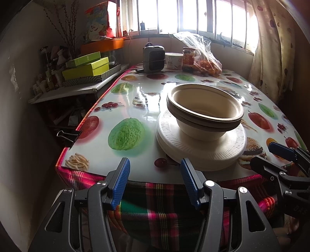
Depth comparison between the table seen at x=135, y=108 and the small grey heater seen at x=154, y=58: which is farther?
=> the small grey heater
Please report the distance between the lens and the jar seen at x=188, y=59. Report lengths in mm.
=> 507 millimetres
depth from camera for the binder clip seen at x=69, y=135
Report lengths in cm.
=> 23.0 centimetres
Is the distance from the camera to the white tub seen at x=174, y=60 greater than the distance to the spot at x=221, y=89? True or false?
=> true
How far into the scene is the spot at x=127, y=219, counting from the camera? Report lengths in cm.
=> 12.7 centimetres
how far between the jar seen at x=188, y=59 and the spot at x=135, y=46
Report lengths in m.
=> 0.446 metres
